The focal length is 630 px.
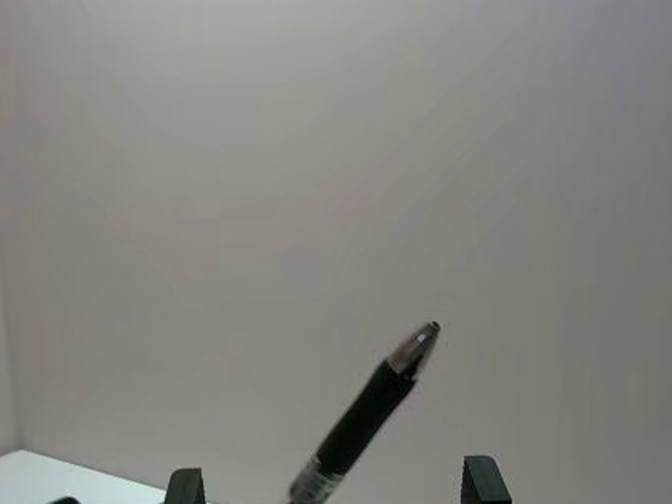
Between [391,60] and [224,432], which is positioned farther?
[224,432]

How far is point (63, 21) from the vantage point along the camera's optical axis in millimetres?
739

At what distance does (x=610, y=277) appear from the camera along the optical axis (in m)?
0.474

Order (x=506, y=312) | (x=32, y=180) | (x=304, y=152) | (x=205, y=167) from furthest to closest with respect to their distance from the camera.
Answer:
1. (x=32, y=180)
2. (x=205, y=167)
3. (x=304, y=152)
4. (x=506, y=312)

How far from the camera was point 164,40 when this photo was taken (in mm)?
665

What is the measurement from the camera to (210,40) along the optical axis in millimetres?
637

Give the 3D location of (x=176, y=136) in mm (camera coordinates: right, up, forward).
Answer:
(-168, 121, 670)

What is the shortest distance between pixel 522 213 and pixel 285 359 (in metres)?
0.275

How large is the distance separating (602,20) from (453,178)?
154 mm

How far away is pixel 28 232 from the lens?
820mm

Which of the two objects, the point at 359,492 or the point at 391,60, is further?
the point at 359,492

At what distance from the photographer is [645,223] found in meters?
0.459

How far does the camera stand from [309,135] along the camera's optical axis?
23.37 inches

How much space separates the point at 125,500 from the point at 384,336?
0.366m

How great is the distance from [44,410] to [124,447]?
164mm

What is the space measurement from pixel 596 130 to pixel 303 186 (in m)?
0.259

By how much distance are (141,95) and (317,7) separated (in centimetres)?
22.9

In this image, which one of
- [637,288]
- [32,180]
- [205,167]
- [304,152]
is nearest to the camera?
[637,288]

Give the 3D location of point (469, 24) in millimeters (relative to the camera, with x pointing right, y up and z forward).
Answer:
(104, 178, 509)

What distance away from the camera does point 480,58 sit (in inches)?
19.99

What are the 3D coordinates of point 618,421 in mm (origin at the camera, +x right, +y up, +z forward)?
(216, -130, 480)

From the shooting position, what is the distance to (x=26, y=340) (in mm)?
851

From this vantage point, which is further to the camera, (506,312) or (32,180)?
(32,180)
